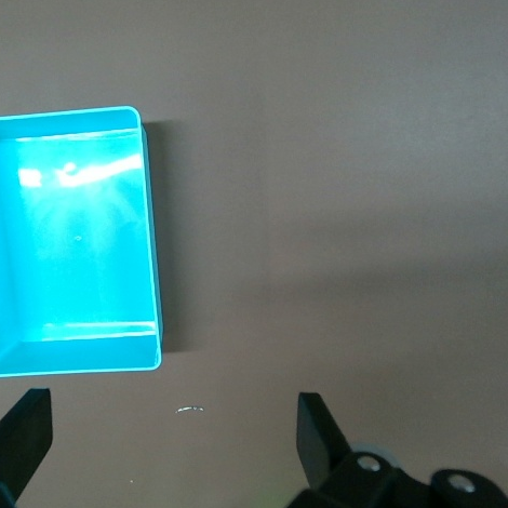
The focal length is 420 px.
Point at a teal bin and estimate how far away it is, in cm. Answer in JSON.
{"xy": [50, 198], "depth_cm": 59.4}
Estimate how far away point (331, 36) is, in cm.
54.4
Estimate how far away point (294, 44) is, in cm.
54.7
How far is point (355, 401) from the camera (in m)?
0.643
